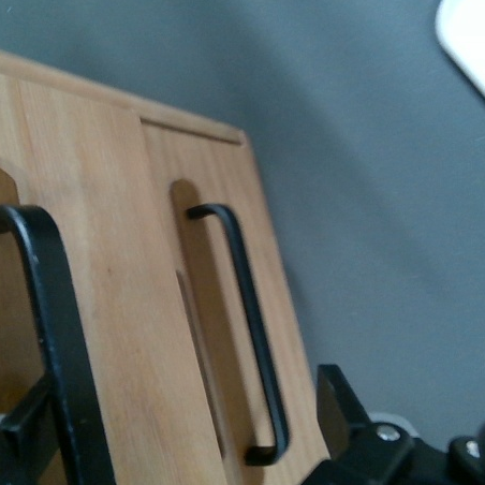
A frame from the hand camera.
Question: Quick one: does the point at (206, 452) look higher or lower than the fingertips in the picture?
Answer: lower

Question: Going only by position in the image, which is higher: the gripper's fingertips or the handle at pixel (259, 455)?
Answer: the gripper's fingertips

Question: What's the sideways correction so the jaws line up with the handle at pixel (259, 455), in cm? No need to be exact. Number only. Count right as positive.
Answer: +4

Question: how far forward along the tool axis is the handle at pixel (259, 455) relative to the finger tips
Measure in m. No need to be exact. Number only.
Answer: 0.09

